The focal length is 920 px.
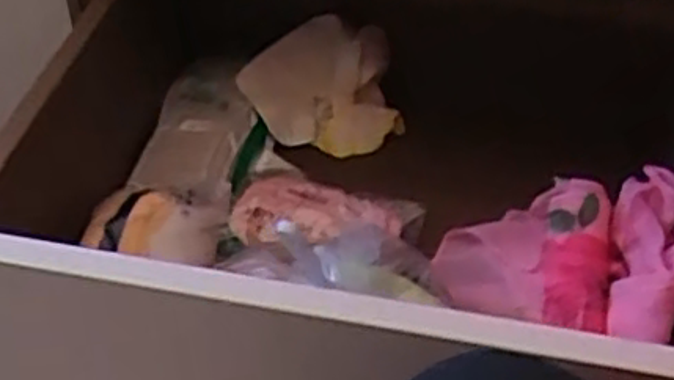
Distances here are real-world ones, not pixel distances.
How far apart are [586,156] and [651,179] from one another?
0.466ft

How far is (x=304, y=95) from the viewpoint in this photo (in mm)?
890

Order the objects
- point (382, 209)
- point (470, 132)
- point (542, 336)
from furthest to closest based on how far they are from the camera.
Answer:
point (470, 132)
point (382, 209)
point (542, 336)

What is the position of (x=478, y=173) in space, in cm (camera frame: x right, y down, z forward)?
(13.4, -1.5, 86.5)

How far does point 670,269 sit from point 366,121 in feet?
1.087

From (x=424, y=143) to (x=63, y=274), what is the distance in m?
0.469

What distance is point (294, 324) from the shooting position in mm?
454

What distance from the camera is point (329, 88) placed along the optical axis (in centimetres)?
89.0

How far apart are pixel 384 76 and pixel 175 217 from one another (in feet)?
0.883

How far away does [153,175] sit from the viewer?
83.2 centimetres

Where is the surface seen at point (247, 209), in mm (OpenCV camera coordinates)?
(-77, 17, 796)

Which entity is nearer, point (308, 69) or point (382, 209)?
point (382, 209)

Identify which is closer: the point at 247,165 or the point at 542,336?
the point at 542,336

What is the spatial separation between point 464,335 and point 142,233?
337 mm

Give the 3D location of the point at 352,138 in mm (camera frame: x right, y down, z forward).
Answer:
(15, -48, 884)

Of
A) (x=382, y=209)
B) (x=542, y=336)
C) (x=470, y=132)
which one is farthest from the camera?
(x=470, y=132)

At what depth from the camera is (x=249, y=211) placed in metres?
0.796

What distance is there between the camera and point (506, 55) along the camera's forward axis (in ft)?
2.545

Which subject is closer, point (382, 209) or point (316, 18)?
point (382, 209)

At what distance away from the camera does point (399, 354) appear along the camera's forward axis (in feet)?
1.462

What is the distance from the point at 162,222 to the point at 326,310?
0.293 m

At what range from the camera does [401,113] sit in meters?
0.884

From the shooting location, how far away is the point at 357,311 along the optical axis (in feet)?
1.438
